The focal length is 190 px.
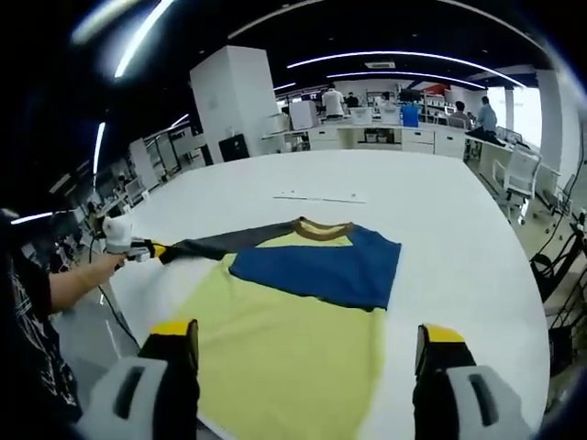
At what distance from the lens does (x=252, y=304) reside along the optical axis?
29.7cm

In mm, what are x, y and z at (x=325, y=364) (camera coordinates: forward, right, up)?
(201, 27, -161)

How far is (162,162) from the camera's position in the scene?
4684mm

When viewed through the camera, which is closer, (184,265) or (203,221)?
(184,265)

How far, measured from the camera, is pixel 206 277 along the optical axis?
1.201 ft

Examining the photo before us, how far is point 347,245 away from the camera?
369 millimetres

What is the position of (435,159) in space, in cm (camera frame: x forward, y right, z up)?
(72.5, 64.0, 37.0)

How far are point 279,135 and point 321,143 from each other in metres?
0.628

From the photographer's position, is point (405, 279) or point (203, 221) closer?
point (405, 279)

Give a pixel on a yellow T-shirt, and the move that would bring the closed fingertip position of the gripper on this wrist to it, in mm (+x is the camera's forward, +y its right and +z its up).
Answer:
(284, 353), offset (94, -36, -102)

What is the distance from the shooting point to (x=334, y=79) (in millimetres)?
4817

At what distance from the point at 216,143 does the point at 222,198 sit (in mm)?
2658

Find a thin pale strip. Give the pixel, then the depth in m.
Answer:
(319, 197), 0.563 m

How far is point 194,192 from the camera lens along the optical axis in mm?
914

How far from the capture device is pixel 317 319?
0.258m

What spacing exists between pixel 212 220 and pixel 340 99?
14.578ft

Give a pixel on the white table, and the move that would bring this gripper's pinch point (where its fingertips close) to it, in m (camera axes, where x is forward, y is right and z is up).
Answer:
(458,229), offset (0.210, 0.342, 0.068)

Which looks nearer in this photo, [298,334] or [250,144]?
[298,334]

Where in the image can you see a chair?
(515, 174)

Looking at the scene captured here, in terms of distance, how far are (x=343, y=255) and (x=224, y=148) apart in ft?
9.248

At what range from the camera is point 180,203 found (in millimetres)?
832
